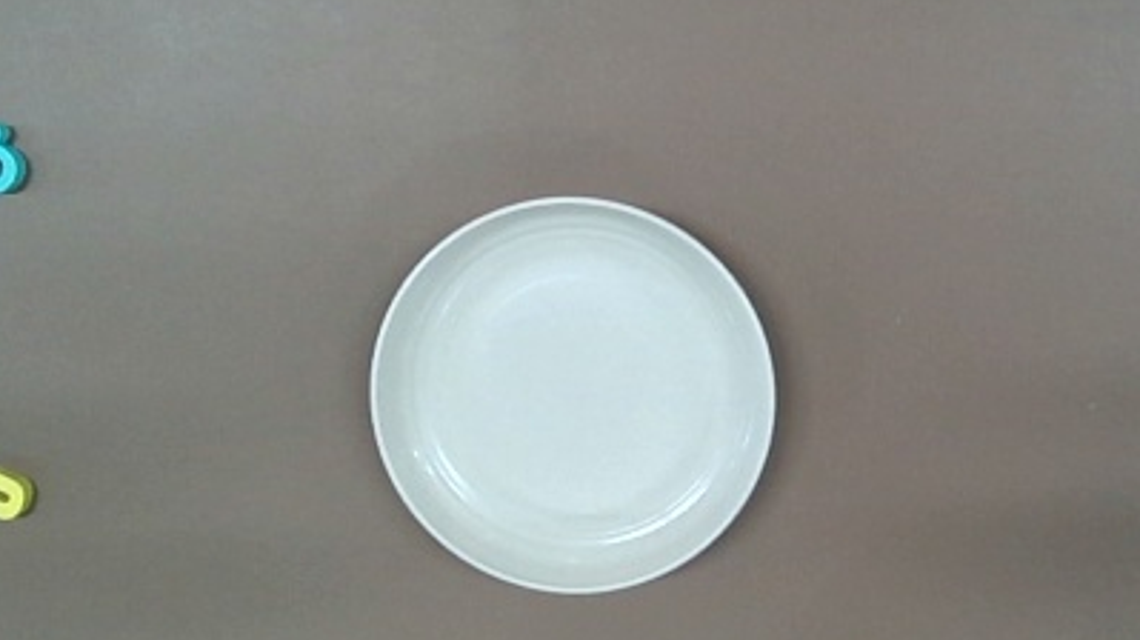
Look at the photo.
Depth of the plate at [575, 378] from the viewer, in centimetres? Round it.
Approximately 56 centimetres.
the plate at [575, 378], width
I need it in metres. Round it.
Approximately 0.20 metres.
